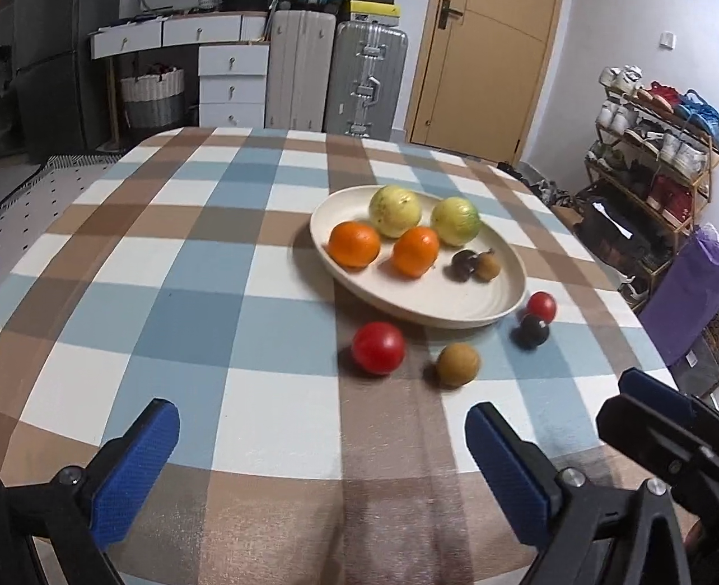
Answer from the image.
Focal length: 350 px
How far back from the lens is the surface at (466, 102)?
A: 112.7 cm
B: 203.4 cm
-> B
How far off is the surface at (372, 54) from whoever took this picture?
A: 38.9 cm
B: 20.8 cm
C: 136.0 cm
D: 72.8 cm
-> C
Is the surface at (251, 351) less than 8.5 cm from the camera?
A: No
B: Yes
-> A
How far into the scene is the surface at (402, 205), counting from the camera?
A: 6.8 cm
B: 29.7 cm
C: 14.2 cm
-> B
